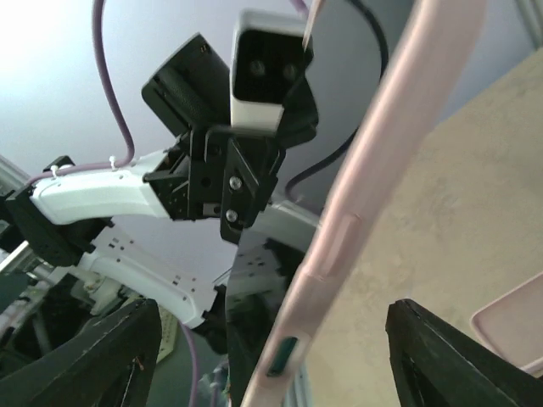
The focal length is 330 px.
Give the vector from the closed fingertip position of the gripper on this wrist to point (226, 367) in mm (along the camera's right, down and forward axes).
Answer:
(-86, 278, 524)

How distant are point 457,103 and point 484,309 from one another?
501mm

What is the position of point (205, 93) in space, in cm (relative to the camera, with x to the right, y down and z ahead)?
(-5.2, -8.5, 26.1)

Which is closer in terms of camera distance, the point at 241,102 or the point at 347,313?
the point at 241,102

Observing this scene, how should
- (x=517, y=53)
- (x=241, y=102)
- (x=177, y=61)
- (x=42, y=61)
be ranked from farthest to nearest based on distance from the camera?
(x=517, y=53) > (x=42, y=61) > (x=177, y=61) > (x=241, y=102)

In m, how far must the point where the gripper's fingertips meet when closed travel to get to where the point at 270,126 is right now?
0.13

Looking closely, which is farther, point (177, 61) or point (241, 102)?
point (177, 61)

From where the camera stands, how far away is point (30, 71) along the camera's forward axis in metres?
0.64

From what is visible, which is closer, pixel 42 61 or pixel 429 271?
pixel 429 271

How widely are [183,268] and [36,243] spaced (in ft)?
1.58

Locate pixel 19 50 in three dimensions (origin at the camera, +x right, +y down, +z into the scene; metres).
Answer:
(-0.473, -0.284, 0.617)

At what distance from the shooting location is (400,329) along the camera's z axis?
0.08 m

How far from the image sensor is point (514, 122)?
547 mm

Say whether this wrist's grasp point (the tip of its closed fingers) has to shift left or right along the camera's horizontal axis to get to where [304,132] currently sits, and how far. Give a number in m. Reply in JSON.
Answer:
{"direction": "right", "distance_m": 0.019}

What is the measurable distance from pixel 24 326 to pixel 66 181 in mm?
3474

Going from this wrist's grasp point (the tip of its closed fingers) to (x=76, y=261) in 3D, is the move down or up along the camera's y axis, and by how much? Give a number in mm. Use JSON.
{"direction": "down", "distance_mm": 47}

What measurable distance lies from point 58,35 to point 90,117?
155 millimetres

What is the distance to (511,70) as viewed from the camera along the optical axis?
64.7 centimetres

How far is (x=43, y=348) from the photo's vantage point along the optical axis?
9.857ft

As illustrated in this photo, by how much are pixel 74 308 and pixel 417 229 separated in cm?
374.0

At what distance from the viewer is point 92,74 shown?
64.6cm

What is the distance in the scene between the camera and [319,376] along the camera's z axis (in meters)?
0.47

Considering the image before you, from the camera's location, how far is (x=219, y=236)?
0.84 m

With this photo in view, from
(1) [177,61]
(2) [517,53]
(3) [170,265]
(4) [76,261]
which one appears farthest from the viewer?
(2) [517,53]

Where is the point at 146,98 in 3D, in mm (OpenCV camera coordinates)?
(-110, -90, 290)

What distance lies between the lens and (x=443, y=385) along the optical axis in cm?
6.4

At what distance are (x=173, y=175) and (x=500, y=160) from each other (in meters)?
0.49
